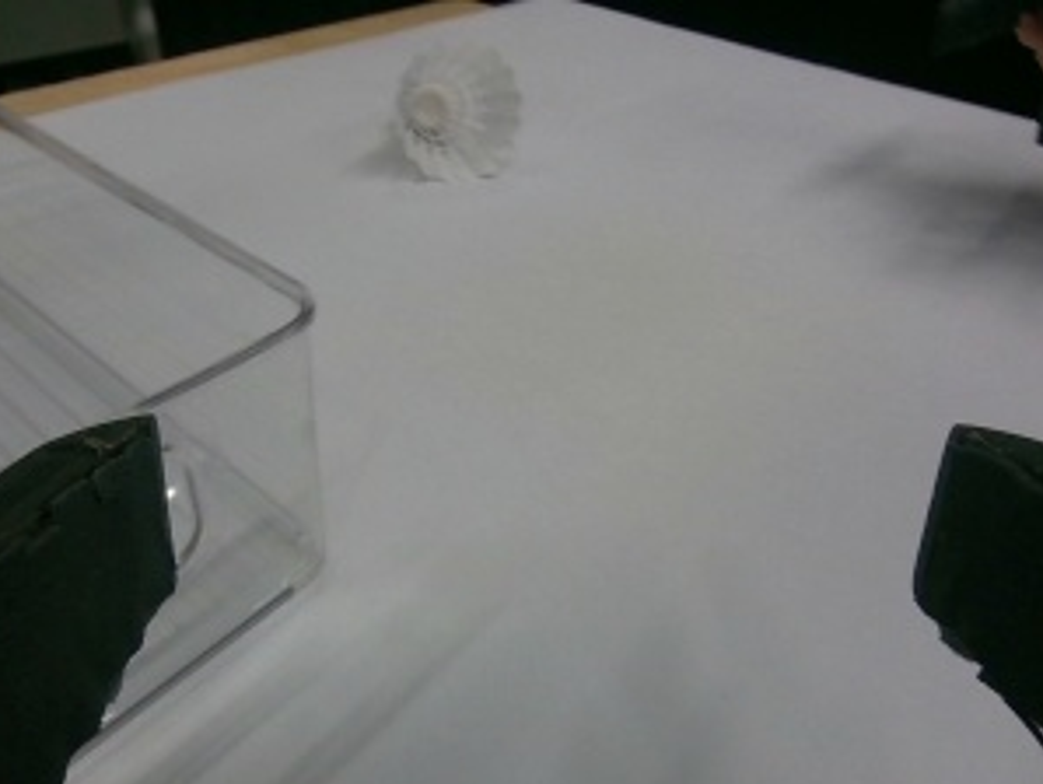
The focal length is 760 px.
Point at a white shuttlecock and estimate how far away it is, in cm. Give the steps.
Position in the image: (460, 92)
Edge pixels: (400, 113), (516, 113)
Size in the image = 516 − 400 = 116 px
Physical size ≈ 5.6 cm
Distance from the camera = focal length × physical size ÷ size in the image = 760 × 5.6 ÷ 116 = 36.7 cm
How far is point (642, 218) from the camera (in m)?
0.357
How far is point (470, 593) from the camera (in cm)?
19.3
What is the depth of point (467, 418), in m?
0.241
